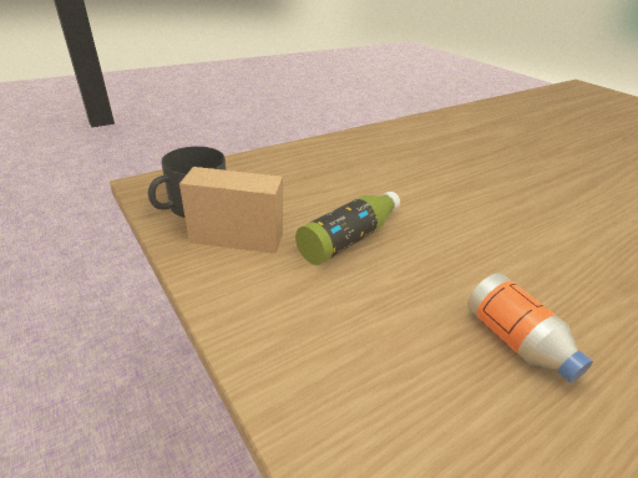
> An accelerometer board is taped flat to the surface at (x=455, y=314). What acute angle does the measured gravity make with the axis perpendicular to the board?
0°
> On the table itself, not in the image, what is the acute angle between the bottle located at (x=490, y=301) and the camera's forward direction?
31°
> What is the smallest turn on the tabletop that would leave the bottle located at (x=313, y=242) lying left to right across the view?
44°
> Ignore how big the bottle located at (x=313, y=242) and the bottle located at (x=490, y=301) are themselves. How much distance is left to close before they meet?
0.16 metres
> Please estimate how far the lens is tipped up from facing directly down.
53°
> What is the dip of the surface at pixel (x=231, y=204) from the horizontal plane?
90°
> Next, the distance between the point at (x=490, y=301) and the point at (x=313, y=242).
0.22 metres
